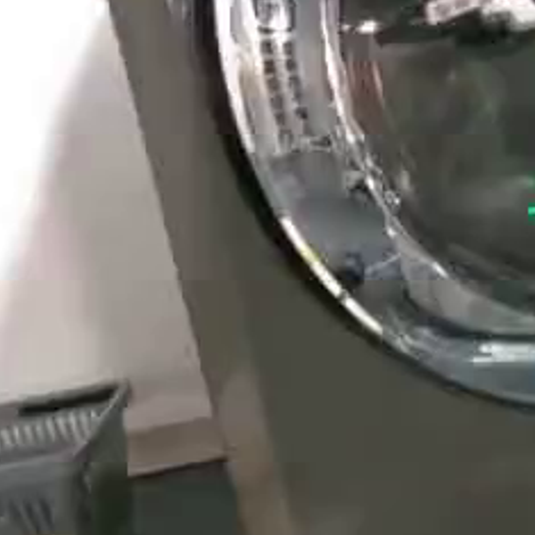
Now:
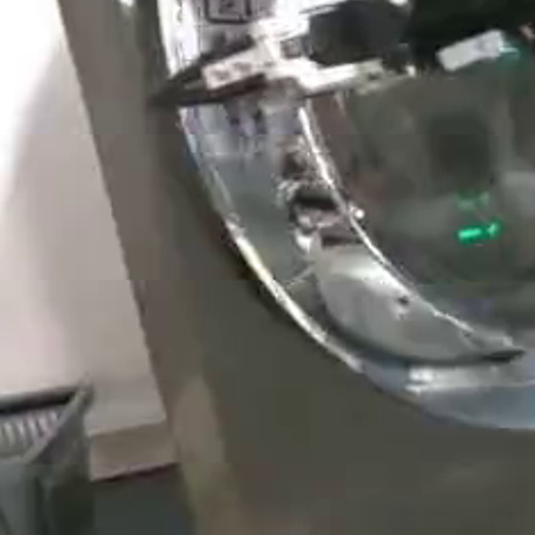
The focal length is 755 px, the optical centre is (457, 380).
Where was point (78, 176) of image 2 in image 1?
[112, 176]
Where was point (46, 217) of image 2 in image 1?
[82, 217]
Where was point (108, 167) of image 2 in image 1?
[156, 162]
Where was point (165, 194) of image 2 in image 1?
[213, 188]
